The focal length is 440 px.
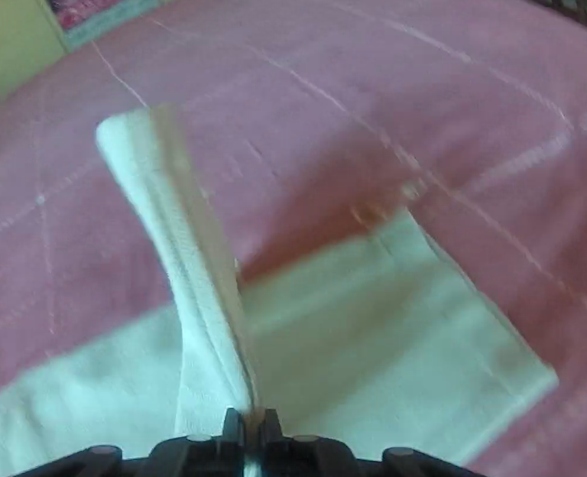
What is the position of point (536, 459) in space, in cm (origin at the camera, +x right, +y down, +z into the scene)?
(11.2, 9.2, 15.8)

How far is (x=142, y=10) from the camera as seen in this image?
5.120 feet

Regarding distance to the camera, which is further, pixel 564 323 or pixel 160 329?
pixel 160 329

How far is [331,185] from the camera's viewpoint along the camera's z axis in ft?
1.076

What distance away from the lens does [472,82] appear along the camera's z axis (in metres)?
0.382

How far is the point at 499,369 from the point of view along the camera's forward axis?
0.194 meters

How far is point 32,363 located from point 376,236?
0.885ft

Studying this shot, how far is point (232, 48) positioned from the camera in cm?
59.3

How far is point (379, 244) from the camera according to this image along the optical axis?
27.1cm

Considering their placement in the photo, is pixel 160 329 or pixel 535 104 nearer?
pixel 160 329

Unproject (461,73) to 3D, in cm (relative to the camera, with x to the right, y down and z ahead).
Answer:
(16.7, -16.9, 39.7)

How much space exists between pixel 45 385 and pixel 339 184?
0.258 metres

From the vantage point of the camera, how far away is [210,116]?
457 mm

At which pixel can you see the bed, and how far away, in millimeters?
(380,119), 374 millimeters

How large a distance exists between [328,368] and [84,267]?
0.238 m

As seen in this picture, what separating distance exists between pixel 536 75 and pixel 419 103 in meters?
0.134

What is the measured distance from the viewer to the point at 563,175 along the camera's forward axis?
0.276m

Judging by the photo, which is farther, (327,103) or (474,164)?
(327,103)
